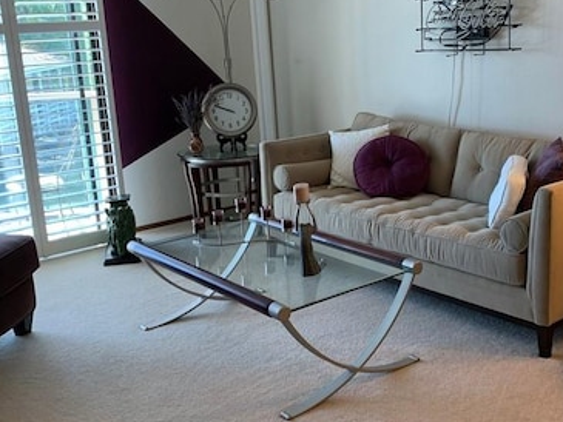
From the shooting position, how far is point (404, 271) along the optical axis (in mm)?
2801

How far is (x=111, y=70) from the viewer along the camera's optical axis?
4913 mm

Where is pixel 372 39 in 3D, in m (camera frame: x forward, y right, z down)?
(4.61, 0.59, -1.12)

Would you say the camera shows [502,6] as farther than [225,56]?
No

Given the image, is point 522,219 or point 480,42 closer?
point 522,219

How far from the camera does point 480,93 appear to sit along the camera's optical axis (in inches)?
157

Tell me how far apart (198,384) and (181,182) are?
2.68 m

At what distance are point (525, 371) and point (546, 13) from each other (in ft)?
6.09

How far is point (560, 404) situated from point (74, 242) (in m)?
3.38

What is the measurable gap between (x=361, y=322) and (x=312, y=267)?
63 cm

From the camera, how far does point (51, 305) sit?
3.97 metres

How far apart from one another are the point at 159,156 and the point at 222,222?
68.4 inches

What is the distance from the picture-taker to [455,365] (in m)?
2.91

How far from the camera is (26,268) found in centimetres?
349

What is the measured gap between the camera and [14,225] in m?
4.62

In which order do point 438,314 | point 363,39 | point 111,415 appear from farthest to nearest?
point 363,39
point 438,314
point 111,415

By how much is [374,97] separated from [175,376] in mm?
2443

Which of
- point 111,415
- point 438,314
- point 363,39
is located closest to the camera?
point 111,415

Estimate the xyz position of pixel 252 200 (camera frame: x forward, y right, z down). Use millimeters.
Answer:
(4916, -194, -69)

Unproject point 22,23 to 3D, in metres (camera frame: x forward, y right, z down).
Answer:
(4.44, -1.55, -1.13)

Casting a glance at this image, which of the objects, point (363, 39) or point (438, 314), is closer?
point (438, 314)

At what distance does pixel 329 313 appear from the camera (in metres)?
3.53

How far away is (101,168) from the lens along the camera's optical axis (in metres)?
4.91
